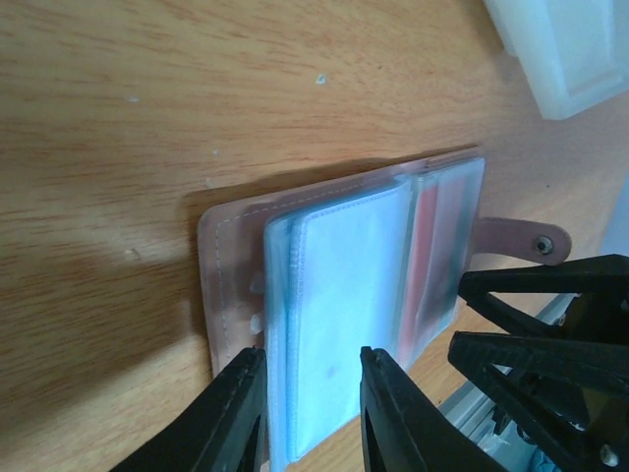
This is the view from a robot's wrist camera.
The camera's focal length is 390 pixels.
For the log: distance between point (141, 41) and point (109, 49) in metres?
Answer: 0.006 m.
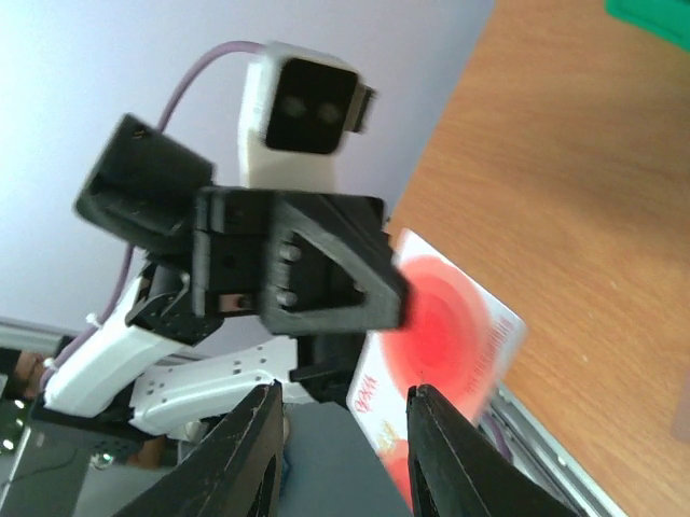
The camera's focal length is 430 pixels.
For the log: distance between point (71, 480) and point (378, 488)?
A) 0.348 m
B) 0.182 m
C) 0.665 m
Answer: C)
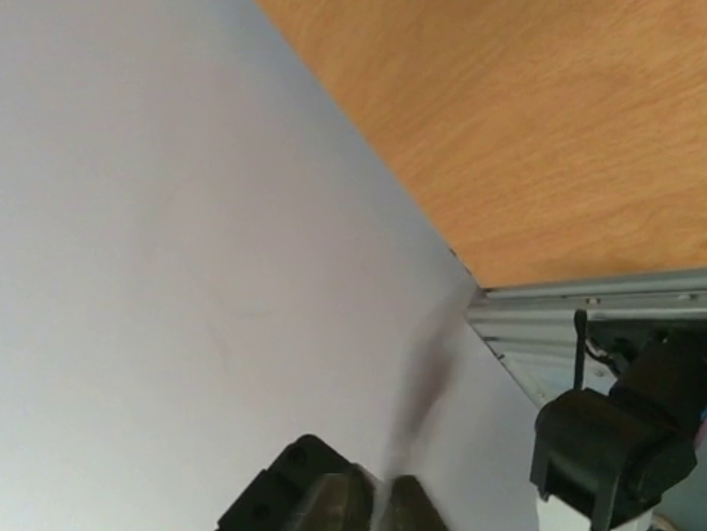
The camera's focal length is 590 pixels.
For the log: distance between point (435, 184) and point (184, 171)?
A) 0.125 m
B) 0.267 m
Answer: B)
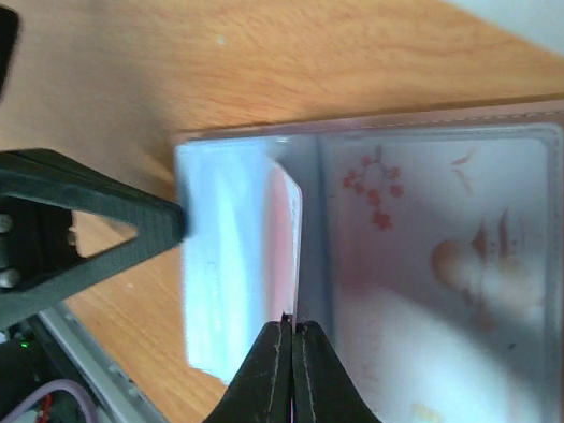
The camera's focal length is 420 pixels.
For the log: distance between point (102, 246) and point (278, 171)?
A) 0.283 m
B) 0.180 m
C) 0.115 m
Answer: B)
